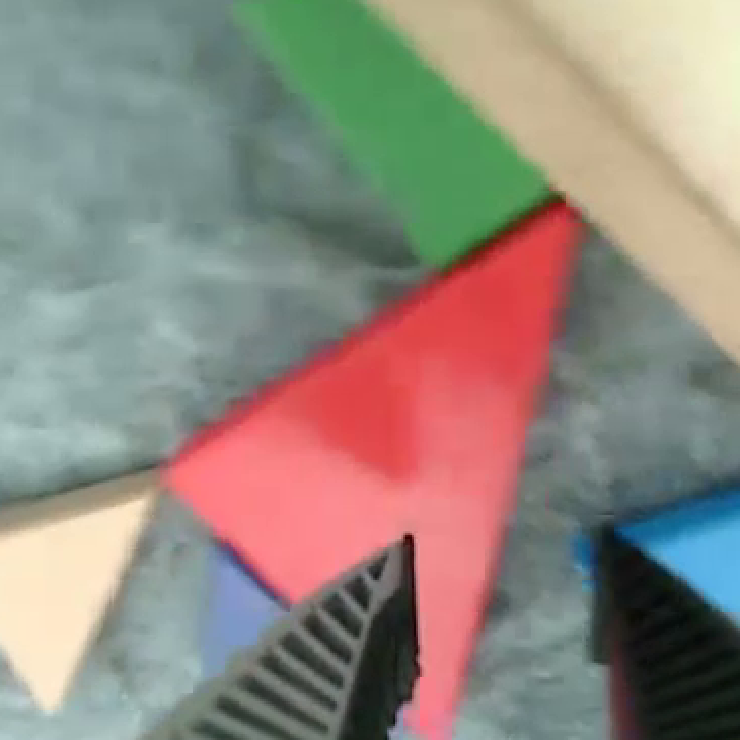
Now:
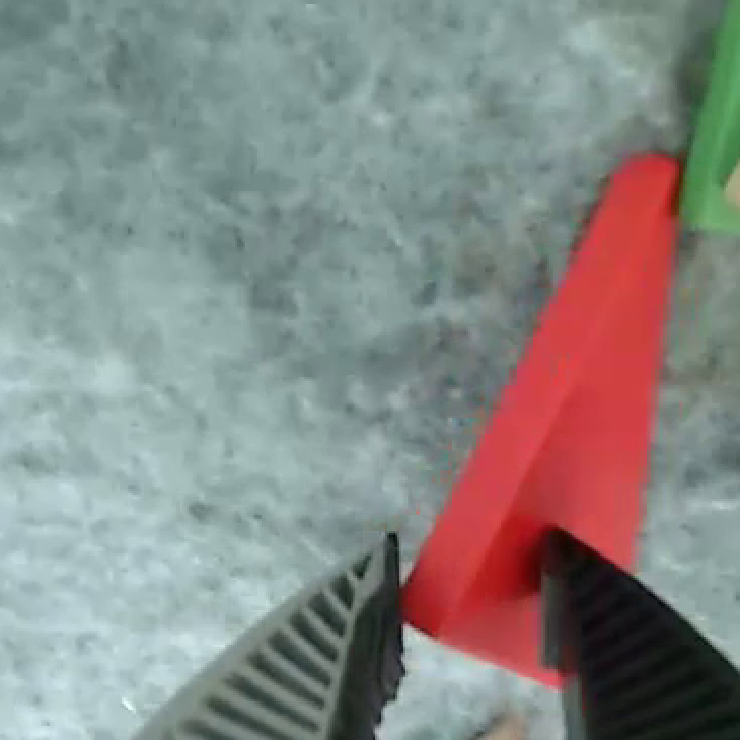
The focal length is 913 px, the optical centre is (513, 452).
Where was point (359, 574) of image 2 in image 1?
on the gripper
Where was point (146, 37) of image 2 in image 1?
out of view
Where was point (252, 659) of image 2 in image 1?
on the gripper
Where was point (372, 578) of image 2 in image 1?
on the gripper
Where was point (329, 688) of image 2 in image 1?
on the gripper
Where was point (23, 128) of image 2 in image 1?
out of view
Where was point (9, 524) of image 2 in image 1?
out of view
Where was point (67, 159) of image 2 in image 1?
out of view
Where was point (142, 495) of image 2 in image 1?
out of view
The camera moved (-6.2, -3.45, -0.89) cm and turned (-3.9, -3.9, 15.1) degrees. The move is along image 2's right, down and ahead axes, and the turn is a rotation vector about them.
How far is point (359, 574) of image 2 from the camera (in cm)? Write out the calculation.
Match in image 1: it moves with the camera, so can't triangulate
Depth by eye ≈ 11.3 cm
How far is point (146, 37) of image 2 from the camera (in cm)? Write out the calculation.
Match in image 1: out of view, so can't triangulate
Depth by eye ≈ 9.2 cm
